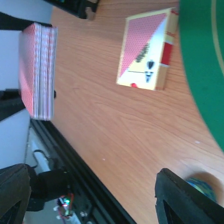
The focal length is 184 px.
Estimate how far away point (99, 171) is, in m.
0.34
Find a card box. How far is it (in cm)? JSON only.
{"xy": [148, 52], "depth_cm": 22.2}
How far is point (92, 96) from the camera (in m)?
0.35
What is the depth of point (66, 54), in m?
0.42
